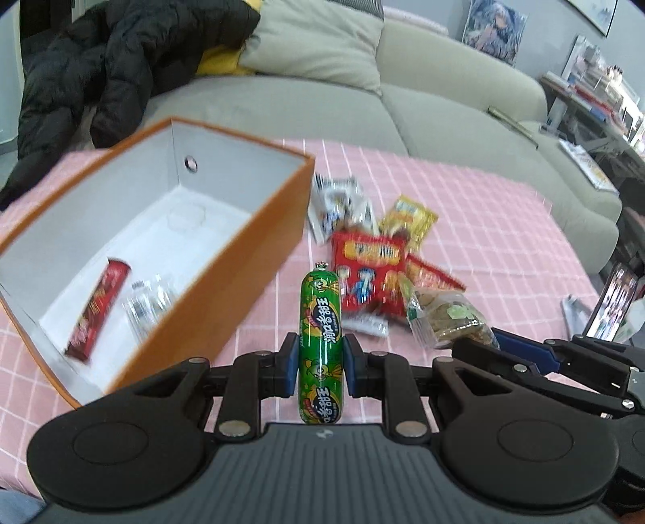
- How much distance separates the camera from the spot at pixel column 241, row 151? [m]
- Approximately 0.327 meters
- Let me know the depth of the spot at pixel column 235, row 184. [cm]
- Approximately 36.8 centimeters
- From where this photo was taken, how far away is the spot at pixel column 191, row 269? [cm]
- Approximately 31.9 centimeters
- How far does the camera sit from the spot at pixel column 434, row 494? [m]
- Approximately 0.037 meters
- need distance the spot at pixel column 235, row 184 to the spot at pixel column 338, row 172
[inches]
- Approximately 7.7 inches
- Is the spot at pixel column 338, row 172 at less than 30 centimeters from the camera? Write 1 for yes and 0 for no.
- 0
